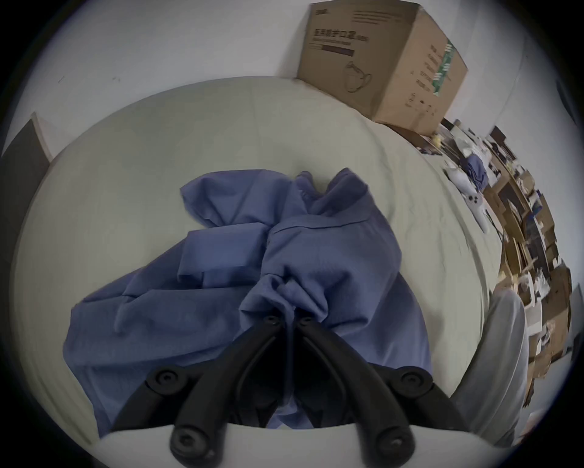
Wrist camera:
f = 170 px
### Estimate the distance between the camera and the spot at x=163, y=272. In cm, please.
12.2 centimetres

### Which one is more in the foreground, the spot at x=182, y=160 or the spot at x=344, y=140?
the spot at x=182, y=160

### Is it the spot at x=270, y=143 or the spot at x=168, y=307 that's farther from the camera?
the spot at x=270, y=143

### Measure the spot at x=270, y=143 to the spot at x=344, y=140, straight line. In cm, please.
15.2 centimetres

### Which is nearer in depth, the spot at x=207, y=157 or the spot at x=179, y=210?
the spot at x=179, y=210

### Say how far the spot at x=182, y=160 is from the spot at x=207, y=157. In cm, please.
4.0 centimetres

### What distance separates the spot at x=163, y=272 from the spot at x=168, y=307? In cm, please.
3.2 centimetres

